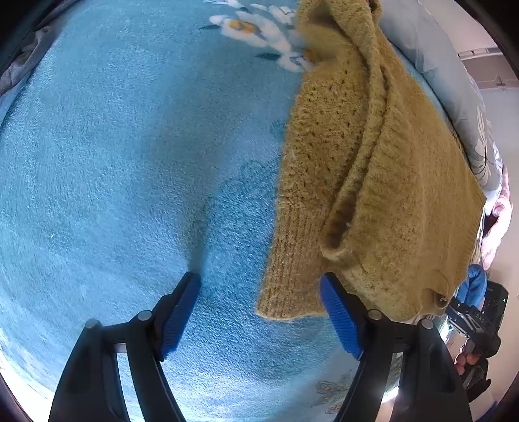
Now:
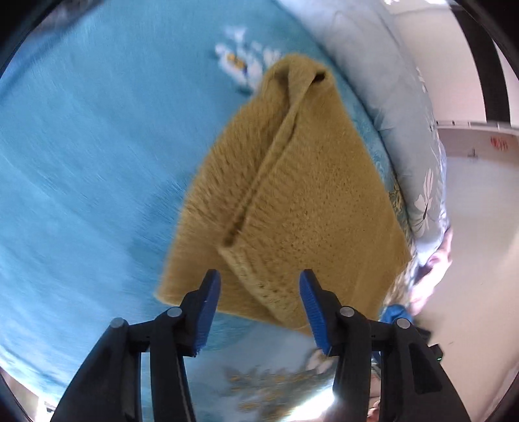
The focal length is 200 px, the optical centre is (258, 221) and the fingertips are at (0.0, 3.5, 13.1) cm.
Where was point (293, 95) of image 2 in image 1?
[356, 31]
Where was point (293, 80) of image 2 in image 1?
[342, 14]
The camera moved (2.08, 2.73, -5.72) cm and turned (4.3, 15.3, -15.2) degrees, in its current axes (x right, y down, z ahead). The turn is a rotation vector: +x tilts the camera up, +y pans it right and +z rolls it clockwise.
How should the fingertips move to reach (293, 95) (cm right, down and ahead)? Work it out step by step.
Same point in image 1: (356, 31)
Lens distortion: too large to triangulate
Depth ~ 15.6 cm
Right of the camera ~ 3.3 cm
Down from the camera ~ -11.5 cm
Offset = (right, down, depth) - fingertips = (3.3, -11.5, 15.6) - (0.0, 3.5, 13.1) = (3.3, -15.0, 2.5) cm
Between the fingers? no
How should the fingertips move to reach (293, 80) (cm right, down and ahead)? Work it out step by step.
Same point in image 1: (342, 14)
Lens distortion: too large to triangulate
Depth ~ 15.2 cm
Right of the camera ~ 3.3 cm
Down from the camera ~ -13.2 cm
Offset = (right, down, depth) - fingertips = (3.3, -13.2, 15.2) - (0.0, 3.5, 13.1) = (3.3, -16.7, 2.1) cm
Between the fingers? no
